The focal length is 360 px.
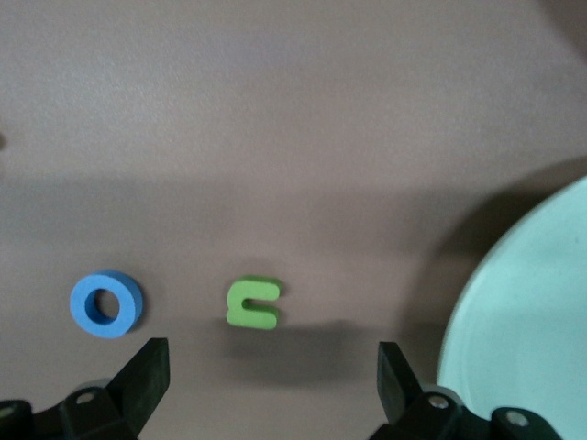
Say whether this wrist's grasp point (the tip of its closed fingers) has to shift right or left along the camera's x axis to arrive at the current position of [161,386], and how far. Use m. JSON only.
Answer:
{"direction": "left", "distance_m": 0.044}

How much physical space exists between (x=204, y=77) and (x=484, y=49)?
119mm

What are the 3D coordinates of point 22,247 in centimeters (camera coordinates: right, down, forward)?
(-13.4, 1.2, 17.2)

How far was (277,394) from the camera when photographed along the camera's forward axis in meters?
0.180

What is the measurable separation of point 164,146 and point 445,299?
0.148 m

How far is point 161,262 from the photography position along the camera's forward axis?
0.170 m

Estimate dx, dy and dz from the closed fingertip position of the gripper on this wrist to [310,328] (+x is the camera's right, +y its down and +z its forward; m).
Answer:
(0.017, -0.011, 0.009)

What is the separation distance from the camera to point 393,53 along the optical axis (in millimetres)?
149

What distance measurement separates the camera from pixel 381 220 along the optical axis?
16.2 centimetres

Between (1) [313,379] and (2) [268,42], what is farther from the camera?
(1) [313,379]

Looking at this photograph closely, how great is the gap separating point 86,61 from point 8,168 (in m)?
0.063

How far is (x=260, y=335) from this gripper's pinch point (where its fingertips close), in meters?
0.015

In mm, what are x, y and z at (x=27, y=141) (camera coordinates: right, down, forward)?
(-124, -38, 162)

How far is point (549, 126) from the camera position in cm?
15.1

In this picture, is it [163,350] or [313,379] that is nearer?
[163,350]

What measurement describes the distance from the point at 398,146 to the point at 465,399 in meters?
0.117

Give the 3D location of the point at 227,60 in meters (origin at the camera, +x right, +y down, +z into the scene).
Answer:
(-0.029, -0.070, 0.152)

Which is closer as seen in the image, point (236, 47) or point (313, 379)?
point (236, 47)

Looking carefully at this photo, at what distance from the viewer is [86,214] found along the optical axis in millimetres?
168

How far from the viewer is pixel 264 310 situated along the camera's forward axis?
0.167 metres

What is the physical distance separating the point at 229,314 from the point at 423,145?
116 mm

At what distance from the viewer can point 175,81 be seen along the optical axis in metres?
0.155

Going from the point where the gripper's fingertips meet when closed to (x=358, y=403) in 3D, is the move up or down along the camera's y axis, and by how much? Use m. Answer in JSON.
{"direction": "down", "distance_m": 0.029}

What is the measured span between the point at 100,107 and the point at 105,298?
90 mm

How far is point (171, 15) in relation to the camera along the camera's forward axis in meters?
0.150
